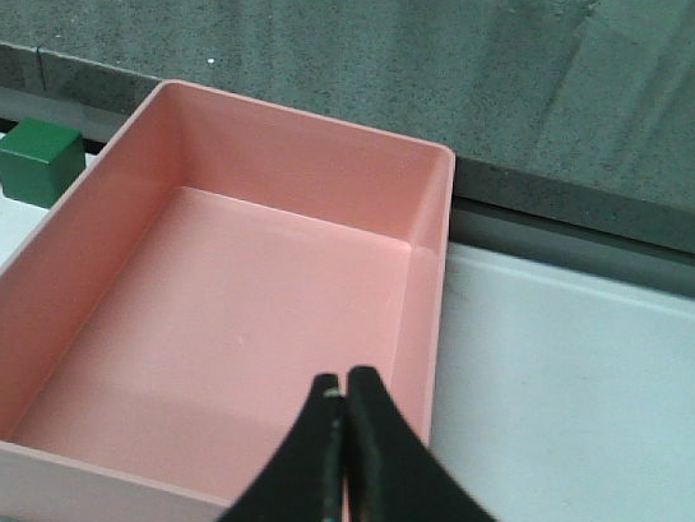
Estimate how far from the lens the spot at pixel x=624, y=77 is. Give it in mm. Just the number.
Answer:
673
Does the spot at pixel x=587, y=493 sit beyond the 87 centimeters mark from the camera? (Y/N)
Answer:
N
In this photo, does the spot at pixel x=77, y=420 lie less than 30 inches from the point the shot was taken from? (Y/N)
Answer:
Y
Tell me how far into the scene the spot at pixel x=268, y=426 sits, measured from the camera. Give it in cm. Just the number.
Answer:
40.4
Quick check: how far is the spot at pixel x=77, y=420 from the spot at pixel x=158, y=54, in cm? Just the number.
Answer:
31.2
